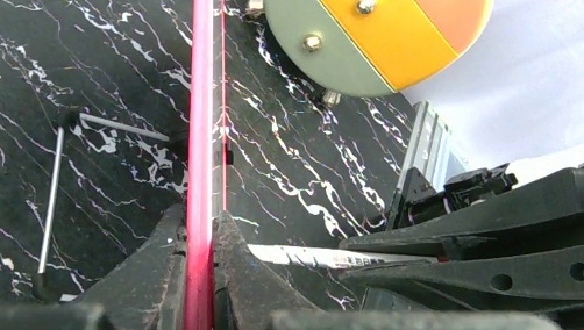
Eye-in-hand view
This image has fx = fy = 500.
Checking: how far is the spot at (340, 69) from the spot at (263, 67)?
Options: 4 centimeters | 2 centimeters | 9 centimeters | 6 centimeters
9 centimeters

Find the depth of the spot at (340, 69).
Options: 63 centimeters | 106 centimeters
63 centimeters

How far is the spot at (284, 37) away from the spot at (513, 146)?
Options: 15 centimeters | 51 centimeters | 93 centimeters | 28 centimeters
51 centimeters

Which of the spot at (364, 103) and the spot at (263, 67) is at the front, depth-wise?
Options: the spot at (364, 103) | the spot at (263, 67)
the spot at (263, 67)

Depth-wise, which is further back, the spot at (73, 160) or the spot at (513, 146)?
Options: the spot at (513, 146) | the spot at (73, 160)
the spot at (513, 146)

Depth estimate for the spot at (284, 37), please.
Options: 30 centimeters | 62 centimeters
62 centimeters

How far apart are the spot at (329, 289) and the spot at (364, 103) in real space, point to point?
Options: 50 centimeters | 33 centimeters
33 centimeters

